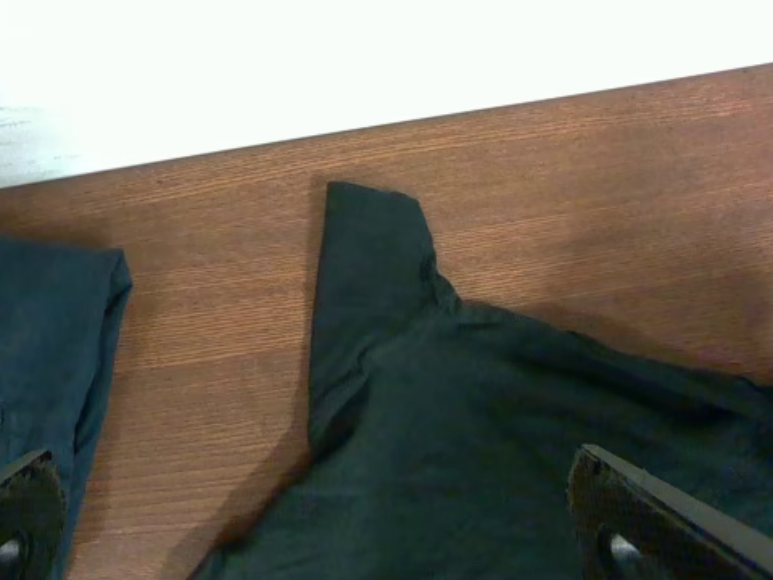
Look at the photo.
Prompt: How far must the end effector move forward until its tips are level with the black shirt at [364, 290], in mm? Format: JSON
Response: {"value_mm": 249}

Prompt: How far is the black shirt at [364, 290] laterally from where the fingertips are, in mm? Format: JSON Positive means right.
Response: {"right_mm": 31}

